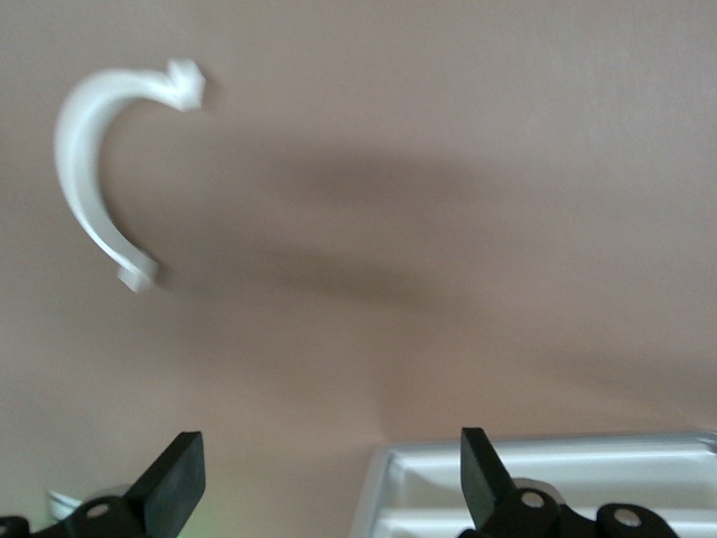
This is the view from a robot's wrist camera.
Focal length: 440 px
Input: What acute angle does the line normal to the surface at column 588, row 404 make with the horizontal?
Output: 90 deg
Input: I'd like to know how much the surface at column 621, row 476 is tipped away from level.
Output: 6 deg
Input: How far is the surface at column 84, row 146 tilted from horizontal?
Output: 69 deg
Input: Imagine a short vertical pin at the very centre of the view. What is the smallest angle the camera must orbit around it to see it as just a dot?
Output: 23 deg
